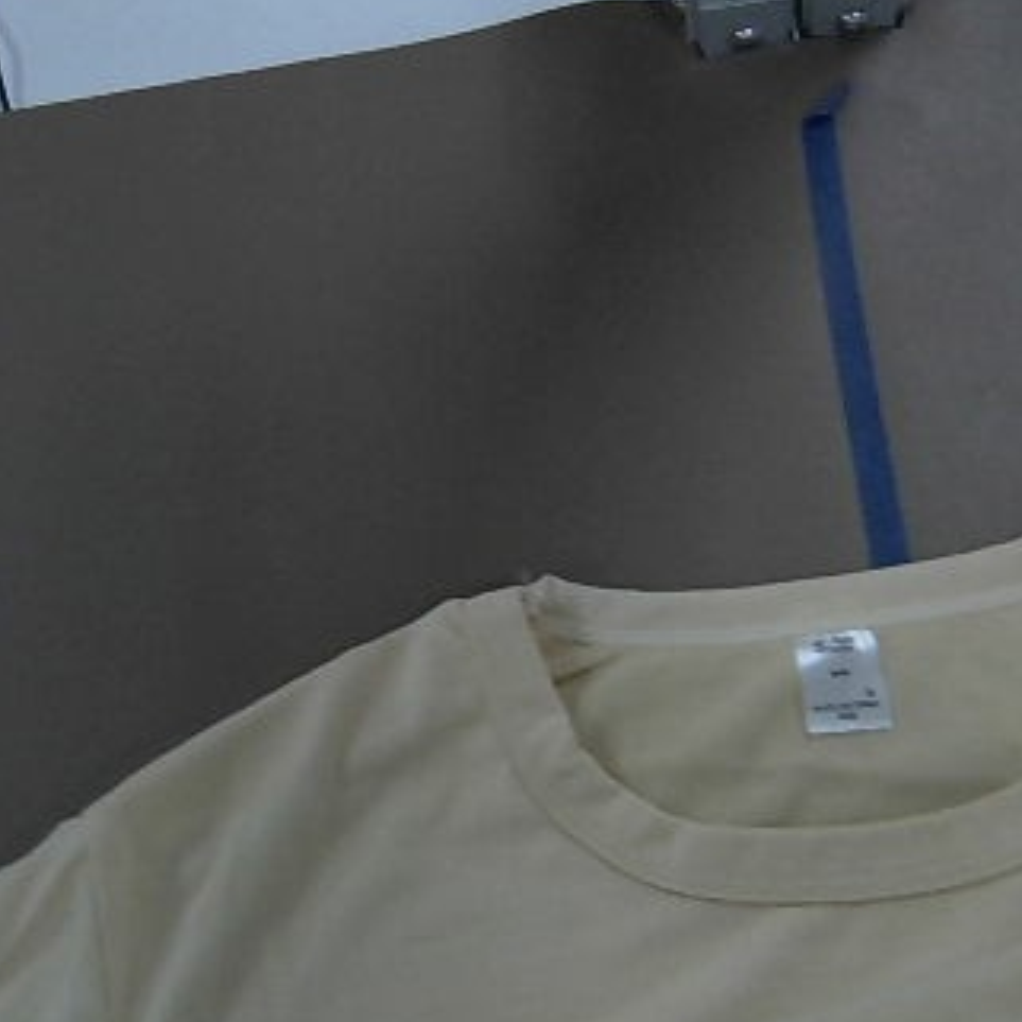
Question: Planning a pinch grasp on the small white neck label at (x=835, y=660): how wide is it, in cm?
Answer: 2.0 cm.

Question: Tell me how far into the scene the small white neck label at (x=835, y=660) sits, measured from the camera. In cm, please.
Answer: 37.7 cm.

